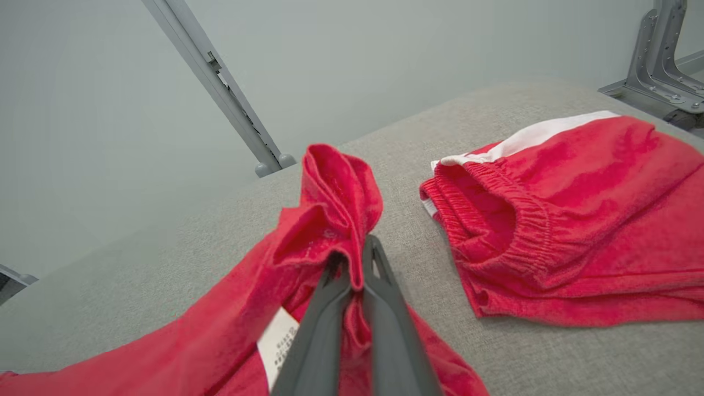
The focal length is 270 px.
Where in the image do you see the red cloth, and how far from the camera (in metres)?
(335, 187), 0.115 metres

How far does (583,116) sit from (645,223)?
115 millimetres

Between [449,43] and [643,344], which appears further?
[449,43]

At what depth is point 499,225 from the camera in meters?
0.160

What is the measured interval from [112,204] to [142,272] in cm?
62.3

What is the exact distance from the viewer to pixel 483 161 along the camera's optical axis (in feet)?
0.589

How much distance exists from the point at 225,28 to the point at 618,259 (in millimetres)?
680

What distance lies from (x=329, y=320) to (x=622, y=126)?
9.01 inches

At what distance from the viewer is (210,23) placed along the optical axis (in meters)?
0.519

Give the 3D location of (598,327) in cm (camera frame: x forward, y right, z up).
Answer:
(13.5, 12.8, -5.6)

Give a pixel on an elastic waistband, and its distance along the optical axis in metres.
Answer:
(533,227), 0.127 metres

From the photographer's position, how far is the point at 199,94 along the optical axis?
0.601 metres

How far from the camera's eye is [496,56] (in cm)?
61.3

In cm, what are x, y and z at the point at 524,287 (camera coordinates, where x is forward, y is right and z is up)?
(14.1, 9.1, -3.6)

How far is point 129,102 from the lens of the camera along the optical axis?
0.593m

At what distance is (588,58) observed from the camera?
63.4cm

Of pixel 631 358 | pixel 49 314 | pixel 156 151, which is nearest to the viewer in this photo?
pixel 631 358

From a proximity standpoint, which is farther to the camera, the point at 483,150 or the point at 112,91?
the point at 112,91

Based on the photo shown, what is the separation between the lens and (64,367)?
248mm
